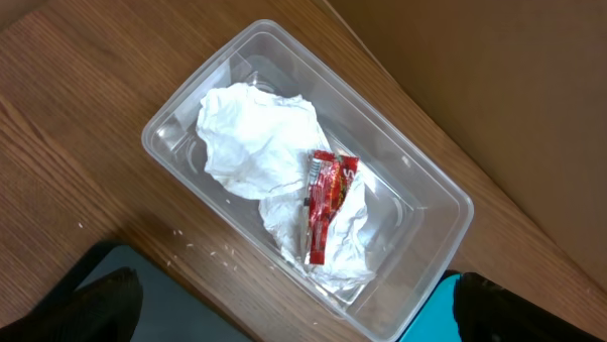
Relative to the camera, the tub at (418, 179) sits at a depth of 39.3 centimeters.
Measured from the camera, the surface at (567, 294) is 50.0 centimeters away.
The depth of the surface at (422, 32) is 39.9 centimeters.
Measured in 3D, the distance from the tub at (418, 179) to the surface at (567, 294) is 33.7 centimeters.
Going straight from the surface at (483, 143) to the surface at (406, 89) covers 13.2 centimeters.
